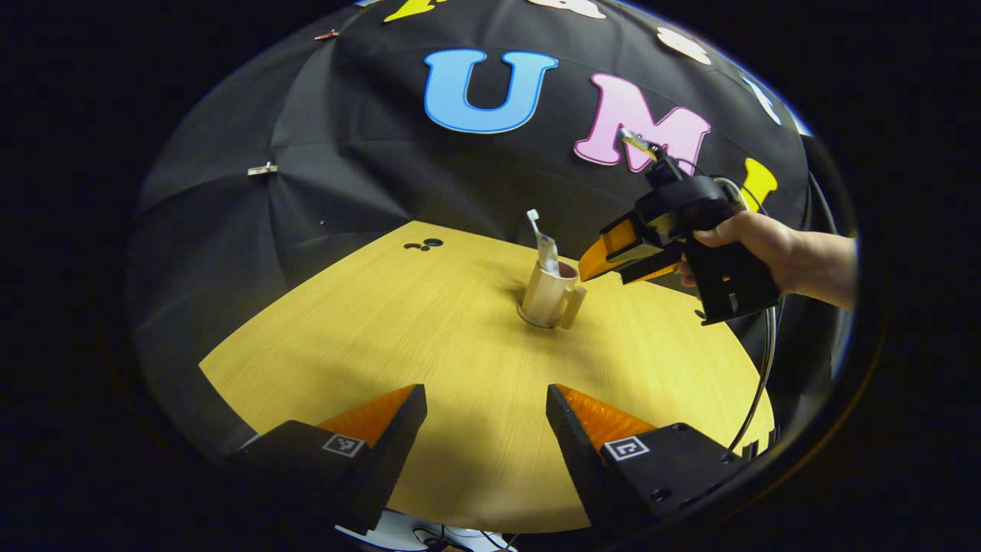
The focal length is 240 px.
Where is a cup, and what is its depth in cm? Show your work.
Position in the image: (549, 305)
Endpoints: (528, 285), (580, 306)
Size in the image = √((580 − 528)² + (306 − 285)²) = 56 px
Physical size ≈ 9.5 cm
Distance = focal length × physical size / size in the image = 240 × 9.5 / 56 = 40.7 cm
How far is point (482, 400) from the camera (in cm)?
26.9
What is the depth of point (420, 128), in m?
0.50
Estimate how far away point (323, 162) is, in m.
0.49
